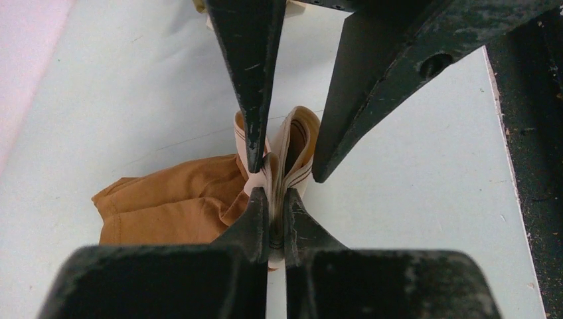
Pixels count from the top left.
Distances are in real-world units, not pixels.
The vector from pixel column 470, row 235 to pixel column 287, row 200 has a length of 3.7 inches.
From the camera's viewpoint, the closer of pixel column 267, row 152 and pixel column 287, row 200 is pixel column 287, row 200.
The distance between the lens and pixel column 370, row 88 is 3.4 inches.
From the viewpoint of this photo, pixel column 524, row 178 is 5.6 inches away.
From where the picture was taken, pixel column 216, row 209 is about 7.9 inches away.
